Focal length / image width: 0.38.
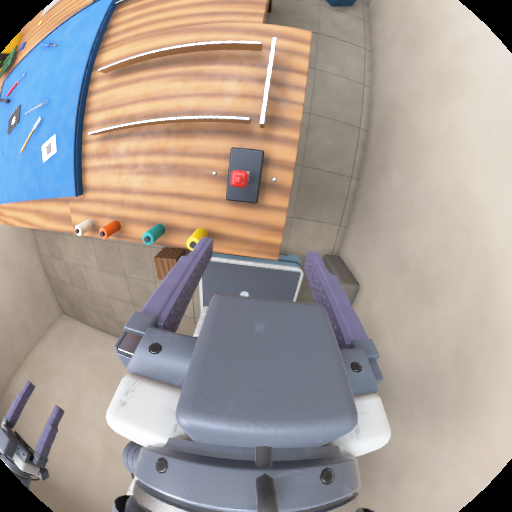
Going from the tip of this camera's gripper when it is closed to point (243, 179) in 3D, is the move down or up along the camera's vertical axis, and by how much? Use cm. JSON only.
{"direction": "up", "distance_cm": 10.1}

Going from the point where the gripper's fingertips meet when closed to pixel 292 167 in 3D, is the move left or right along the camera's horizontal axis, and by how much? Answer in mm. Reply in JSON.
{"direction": "right", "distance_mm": 65}

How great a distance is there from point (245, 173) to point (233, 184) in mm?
23

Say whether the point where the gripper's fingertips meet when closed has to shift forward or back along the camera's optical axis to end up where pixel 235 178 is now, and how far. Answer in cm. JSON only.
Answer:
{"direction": "forward", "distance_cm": 7.3}

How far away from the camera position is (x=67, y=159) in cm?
29.2

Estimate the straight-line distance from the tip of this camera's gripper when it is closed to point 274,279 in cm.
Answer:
86.9

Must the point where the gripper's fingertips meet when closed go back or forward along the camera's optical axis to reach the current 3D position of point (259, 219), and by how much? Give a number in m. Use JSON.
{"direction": "forward", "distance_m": 0.217}

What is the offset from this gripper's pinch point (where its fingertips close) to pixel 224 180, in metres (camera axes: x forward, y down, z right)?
(0.184, -0.141, -0.063)

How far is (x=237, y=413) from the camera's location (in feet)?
0.076

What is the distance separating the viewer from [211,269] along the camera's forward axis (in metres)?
1.009

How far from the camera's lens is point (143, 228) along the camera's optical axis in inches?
15.76

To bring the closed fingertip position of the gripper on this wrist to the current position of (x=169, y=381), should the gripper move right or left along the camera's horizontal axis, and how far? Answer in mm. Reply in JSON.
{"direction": "left", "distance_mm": 27}

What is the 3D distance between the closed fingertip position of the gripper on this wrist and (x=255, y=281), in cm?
87.5

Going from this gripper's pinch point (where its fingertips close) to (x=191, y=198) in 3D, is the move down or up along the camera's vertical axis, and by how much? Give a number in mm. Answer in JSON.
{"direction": "up", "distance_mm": 113}

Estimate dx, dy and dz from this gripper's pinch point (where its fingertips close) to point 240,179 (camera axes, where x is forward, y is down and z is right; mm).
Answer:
(74, -97, -23)

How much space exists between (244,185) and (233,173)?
0.023 metres

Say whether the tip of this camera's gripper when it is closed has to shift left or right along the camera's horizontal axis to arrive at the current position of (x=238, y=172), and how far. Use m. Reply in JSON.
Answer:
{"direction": "left", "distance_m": 0.027}

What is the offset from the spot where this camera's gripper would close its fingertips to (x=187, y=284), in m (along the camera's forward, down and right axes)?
(-0.062, 0.019, -0.042)

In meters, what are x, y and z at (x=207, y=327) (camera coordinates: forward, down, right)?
(0.039, 0.015, -0.010)

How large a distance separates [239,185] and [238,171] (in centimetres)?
2.0
